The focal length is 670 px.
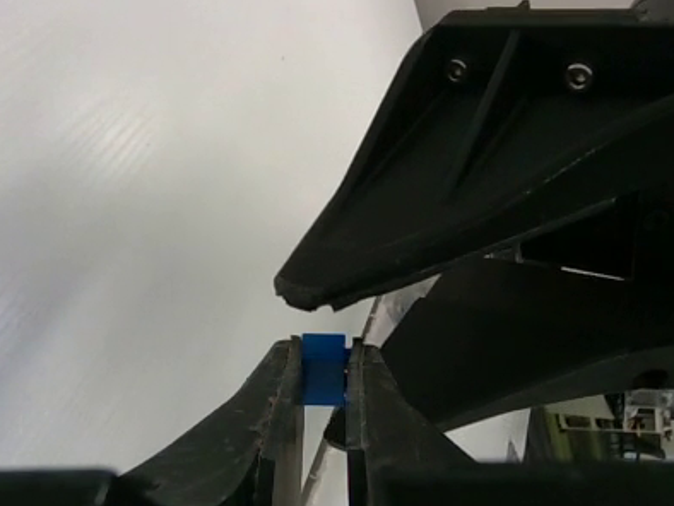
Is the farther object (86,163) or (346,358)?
(86,163)

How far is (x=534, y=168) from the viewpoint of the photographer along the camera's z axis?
13.7 cm

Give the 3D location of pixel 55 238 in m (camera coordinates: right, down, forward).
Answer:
(-0.127, -0.006, 0.307)

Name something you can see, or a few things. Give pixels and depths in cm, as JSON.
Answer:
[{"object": "small blue brick", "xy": [320, 371], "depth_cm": 14.2}]

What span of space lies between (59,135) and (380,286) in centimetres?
23.2

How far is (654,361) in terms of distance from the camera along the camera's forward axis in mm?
163

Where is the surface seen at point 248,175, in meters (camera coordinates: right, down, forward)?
(-0.058, -0.051, 0.447)

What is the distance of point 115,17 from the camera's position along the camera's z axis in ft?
1.141

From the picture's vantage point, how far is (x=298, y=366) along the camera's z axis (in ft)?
0.429

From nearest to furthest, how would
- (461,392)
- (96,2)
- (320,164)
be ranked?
1. (461,392)
2. (96,2)
3. (320,164)

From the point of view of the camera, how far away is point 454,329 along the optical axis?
0.587ft

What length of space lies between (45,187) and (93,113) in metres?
0.049

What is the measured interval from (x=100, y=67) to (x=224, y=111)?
102 millimetres

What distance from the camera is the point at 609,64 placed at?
0.479ft

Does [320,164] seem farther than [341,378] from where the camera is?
Yes

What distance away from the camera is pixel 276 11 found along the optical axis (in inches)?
19.34

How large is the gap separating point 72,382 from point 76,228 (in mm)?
71

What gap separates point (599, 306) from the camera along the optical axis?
6.83 inches
